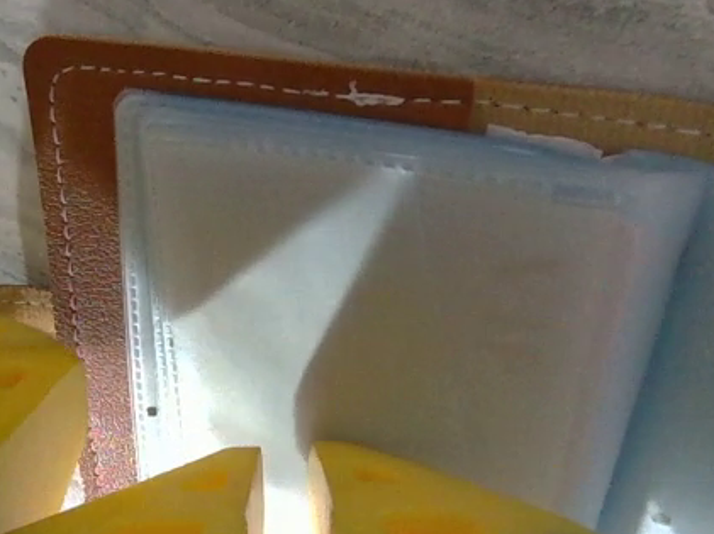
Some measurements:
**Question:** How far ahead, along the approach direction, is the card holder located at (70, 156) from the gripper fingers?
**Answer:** Approximately 0.017 m.

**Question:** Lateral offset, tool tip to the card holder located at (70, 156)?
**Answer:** Left 0.030 m.

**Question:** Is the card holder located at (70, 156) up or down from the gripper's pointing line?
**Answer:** Up.

